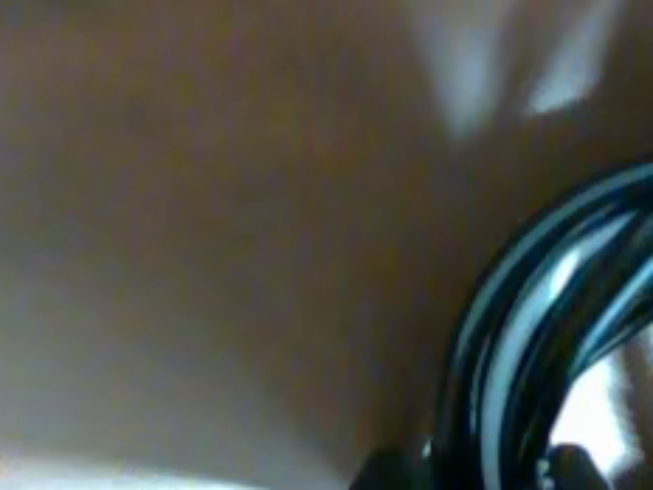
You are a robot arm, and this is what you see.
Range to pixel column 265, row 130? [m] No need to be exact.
Around 0.08 m.
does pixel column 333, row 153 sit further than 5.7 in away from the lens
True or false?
False
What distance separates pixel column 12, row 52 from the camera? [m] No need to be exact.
0.07 m or so.
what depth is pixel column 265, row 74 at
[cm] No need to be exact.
Its depth is about 8 cm.
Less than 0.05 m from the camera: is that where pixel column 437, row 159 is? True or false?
False
